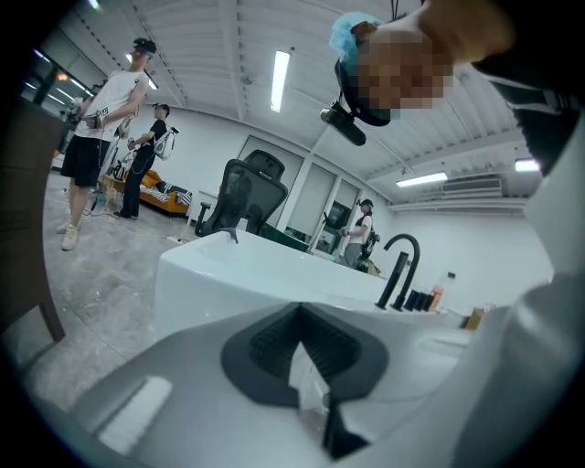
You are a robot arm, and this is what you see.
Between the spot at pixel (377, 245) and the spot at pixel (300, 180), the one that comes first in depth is the spot at pixel (300, 180).
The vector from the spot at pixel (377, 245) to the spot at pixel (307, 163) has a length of 3.1 metres.
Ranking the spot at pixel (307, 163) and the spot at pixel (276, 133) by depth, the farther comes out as the spot at pixel (307, 163).
